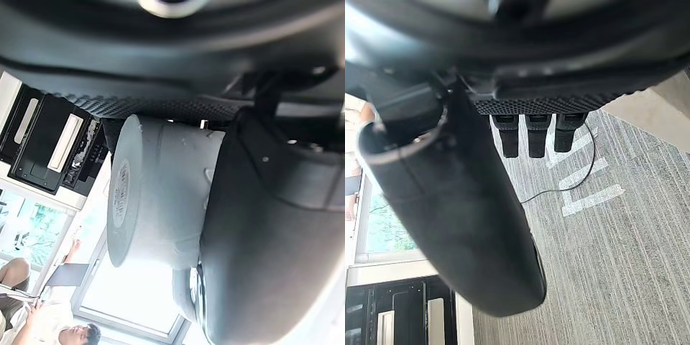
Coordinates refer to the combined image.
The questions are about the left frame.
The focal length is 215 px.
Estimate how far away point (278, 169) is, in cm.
4.5
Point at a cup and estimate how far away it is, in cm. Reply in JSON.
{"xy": [154, 194], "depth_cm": 6.9}
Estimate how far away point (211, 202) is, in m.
0.07
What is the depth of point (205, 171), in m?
0.07
